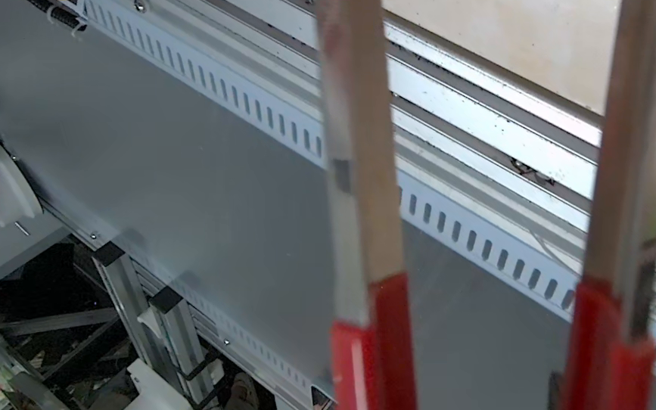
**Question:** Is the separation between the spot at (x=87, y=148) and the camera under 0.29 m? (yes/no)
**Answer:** no

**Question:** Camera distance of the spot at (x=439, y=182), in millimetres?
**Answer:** That's 291 mm.

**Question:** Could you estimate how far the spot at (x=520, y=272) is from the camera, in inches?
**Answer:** It's about 11 in away.

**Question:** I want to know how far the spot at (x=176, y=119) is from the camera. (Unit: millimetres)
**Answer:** 475 mm.

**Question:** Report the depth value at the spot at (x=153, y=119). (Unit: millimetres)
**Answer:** Roughly 506 mm.

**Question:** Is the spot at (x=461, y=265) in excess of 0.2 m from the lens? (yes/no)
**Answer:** yes

